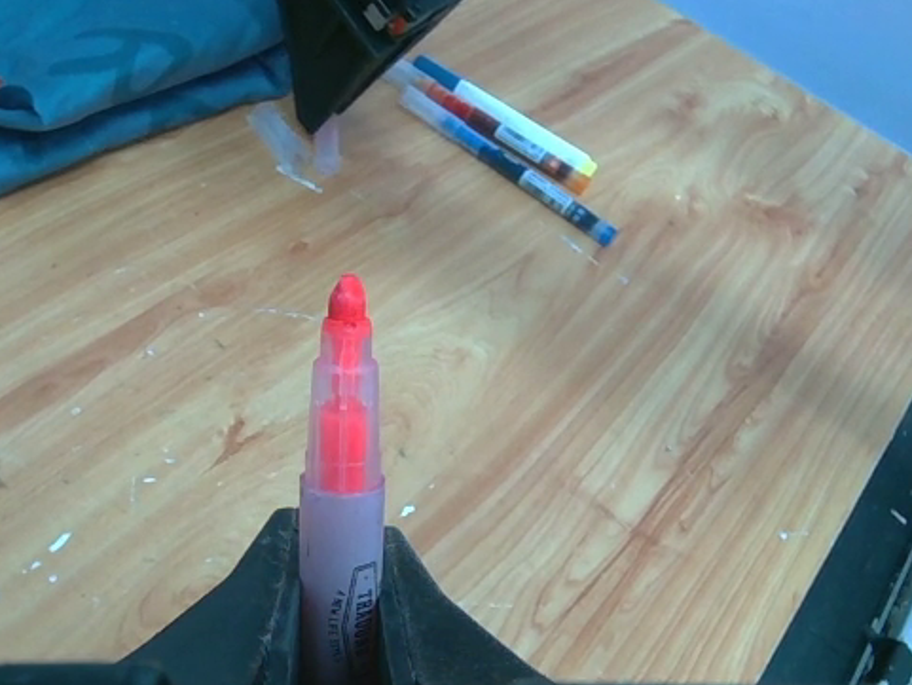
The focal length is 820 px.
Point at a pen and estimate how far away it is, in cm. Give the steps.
Pixel: (340, 486)
Endpoints: (300, 578), (380, 581)
Apparent span = sqrt((380 - 300)^2 + (581 - 578)^2) = 80 px
Real span ≈ 1.0 cm
Depth = focal length * real span / apparent span = 820 * 1.0 / 80 = 10.2 cm
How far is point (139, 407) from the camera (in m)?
0.312
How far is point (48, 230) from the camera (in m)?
0.351
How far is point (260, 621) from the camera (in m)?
0.094
